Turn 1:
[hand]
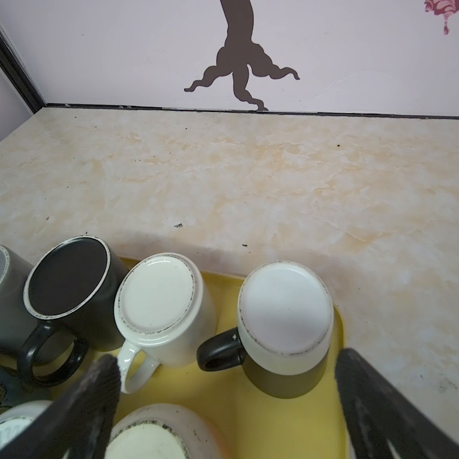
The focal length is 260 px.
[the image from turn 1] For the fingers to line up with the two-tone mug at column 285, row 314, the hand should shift 4 centimetres right.
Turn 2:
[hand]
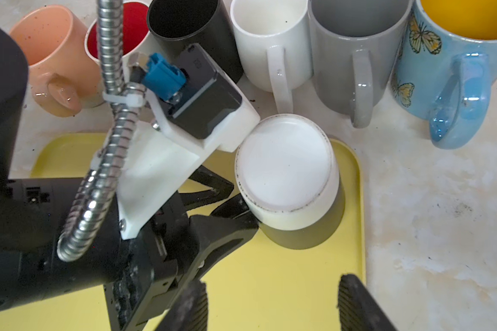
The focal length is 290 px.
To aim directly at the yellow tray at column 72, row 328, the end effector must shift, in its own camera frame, down.
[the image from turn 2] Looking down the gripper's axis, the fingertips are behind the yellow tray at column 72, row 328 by 10 centimetres.
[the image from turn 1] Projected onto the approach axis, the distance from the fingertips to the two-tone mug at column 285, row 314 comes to 7 centimetres.
